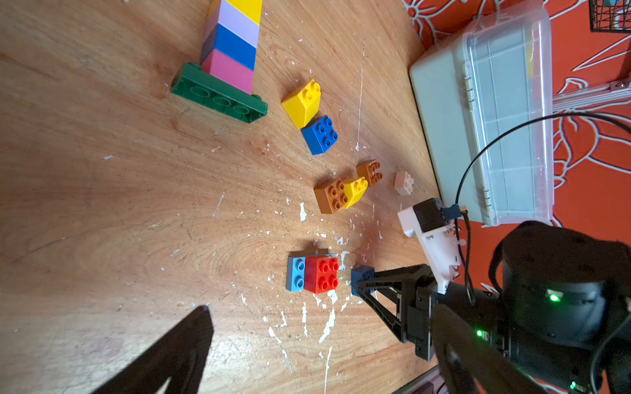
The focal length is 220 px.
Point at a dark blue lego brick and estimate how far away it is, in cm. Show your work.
Position in the image: (320, 136)
Endpoints: (306, 143), (333, 129)
Apparent size = sqrt((333 - 306)^2 + (143 - 129)^2) = 30 px
True size: about 3.6 cm
Depth = focal length * true size / apparent size = 220 * 3.6 / 30 = 26.4 cm
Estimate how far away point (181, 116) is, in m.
0.169
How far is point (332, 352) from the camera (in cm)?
27.7
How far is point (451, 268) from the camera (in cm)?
23.2
